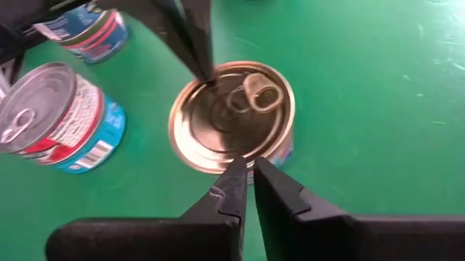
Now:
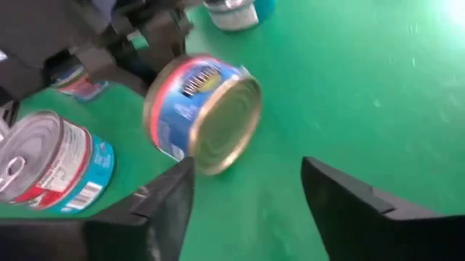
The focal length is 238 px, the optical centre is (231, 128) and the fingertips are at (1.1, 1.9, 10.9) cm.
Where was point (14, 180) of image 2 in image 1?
[23, 131]
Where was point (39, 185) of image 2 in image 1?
[51, 137]
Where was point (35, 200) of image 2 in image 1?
[45, 153]
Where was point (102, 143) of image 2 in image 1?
[113, 104]
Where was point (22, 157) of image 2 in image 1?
[32, 108]
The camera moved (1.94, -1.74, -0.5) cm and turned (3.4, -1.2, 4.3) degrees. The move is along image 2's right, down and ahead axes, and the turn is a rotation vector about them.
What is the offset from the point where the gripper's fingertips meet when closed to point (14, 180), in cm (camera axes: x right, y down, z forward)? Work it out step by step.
In image 1: (23, 131)
Lens distortion: small
Corrected for the turn = (23, 131) rotated by (-3.4, 1.2, -4.3) degrees = (32, 160)
Disparity in y = 160 - 180 = -20 px
Pixels from centre = 160 - 128 = 32 px
Depth = (focal length * move down - pixels from centre * move ahead) / disparity = (238 * (-1.74) - 32 * (-0.5)) / (-20) = (-414.12 - (-16)) / (-20) = -398.12 / (-20) = 19.9 cm
Right of the camera ≈ -18.4 cm
Down from the camera ≈ 4.4 cm
From the fingertips = (right, down, depth) - fingertips = (-18.4, 4.4, 19.9) - (1.1, 1.9, 10.9) = (-19.5, 2.5, 9.0) cm
If I closed now, would that point be between the fingertips? no
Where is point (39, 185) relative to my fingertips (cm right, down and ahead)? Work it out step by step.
In image 1: (51, 137)
Lens distortion: small
Corrected for the turn = (51, 137) rotated by (-3.4, 1.2, -4.3) degrees = (59, 164)
Disparity in y = 164 - 185 = -21 px
Pixels from centre = 164 - 128 = 36 px
Depth = (focal length * move down - pixels from centre * move ahead) / disparity = (238 * (-1.74) - 36 * (-0.5)) / (-21) = (-414.12 - (-18)) / (-21) = -396.12 / (-21) = 18.9 cm
Right of the camera ≈ -15.5 cm
Down from the camera ≈ 4.6 cm
From the fingertips = (right, down, depth) - fingertips = (-15.5, 4.6, 18.9) - (1.1, 1.9, 10.9) = (-16.6, 2.7, 8.0) cm
If I closed now, would that point be between the fingertips? no
